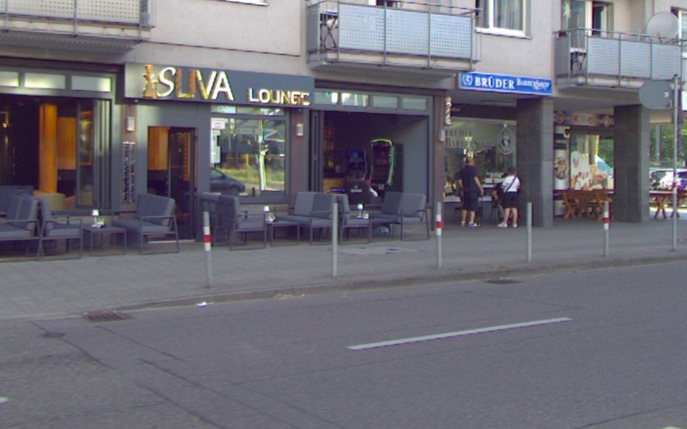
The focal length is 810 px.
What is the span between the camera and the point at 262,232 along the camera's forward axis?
15862mm

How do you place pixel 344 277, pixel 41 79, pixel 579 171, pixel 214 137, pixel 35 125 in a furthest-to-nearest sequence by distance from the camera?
pixel 579 171 → pixel 35 125 → pixel 214 137 → pixel 41 79 → pixel 344 277

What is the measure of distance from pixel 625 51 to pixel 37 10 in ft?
48.3

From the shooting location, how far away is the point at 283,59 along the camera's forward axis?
15793mm

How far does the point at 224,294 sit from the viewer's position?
998 cm

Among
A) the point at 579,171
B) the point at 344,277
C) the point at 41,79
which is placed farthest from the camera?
the point at 579,171

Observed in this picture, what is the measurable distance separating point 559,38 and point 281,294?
42.8 feet

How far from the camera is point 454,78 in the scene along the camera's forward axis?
18.4 metres

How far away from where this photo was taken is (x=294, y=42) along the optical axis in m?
15.9

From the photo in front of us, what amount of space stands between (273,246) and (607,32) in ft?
43.4

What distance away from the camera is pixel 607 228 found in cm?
1889

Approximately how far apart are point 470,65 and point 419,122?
5.79 feet

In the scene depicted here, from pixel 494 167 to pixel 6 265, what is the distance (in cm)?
1566

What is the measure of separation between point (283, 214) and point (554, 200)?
41.0ft

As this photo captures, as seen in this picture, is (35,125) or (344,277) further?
(35,125)

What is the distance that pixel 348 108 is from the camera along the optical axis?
20604mm

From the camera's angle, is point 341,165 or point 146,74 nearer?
point 146,74

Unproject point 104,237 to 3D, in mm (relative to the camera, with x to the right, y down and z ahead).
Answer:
(-4277, 404, 14053)

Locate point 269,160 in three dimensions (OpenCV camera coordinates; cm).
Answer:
(-154, -107, 1657)

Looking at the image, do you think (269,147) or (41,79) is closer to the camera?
(41,79)

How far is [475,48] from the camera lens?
1891cm

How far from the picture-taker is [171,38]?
1430 cm

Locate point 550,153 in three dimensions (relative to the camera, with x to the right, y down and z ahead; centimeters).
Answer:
(612, -180, 2527)
